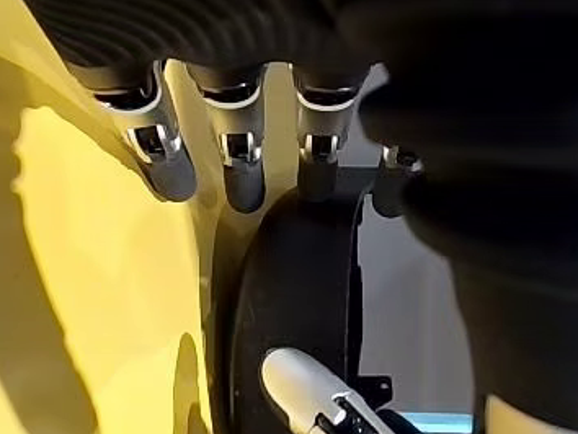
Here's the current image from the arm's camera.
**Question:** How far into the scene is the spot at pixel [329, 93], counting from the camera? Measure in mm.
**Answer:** 143mm.

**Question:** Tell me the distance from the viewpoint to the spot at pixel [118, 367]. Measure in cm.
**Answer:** 15cm.

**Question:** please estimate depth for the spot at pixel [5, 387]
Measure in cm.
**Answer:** 10cm.

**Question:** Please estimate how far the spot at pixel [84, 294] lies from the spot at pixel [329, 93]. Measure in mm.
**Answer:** 84mm.

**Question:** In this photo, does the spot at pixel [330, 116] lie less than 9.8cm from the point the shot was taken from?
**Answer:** No.

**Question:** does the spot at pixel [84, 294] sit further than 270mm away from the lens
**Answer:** No.

